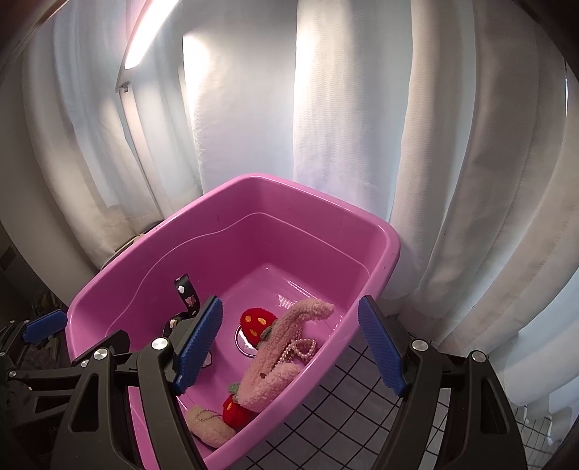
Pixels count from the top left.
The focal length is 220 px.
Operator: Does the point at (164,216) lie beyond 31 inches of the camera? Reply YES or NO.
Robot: NO
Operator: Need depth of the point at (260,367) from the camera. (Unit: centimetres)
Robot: approximately 27 centimetres
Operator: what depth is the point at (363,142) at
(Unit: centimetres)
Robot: approximately 19 centimetres
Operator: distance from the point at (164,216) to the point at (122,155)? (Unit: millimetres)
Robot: approximately 198 millimetres
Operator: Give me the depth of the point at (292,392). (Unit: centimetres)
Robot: approximately 12 centimetres
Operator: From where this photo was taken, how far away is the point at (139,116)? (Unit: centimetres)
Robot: approximately 33 centimetres
